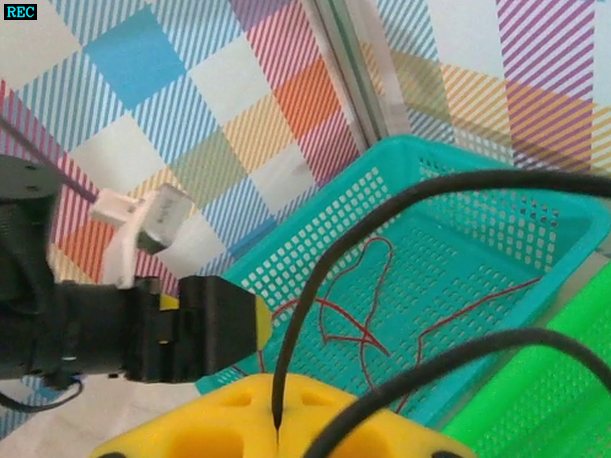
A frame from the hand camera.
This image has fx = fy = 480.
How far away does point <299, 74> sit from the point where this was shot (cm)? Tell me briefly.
66.5 cm or so.

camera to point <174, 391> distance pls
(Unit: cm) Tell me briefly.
Somewhere near 57.2 cm.

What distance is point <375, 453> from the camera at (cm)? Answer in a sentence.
The camera is 7.1 cm from point <375, 453>.

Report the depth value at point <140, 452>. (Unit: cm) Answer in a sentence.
The camera is 6.4 cm from point <140, 452>.

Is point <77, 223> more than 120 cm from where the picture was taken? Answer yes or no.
No.

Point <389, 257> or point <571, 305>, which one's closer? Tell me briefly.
Point <571, 305>, by the look of it.

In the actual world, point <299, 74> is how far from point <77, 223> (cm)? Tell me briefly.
Around 35.8 cm.

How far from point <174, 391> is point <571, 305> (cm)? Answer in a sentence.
It comes to 43.0 cm.

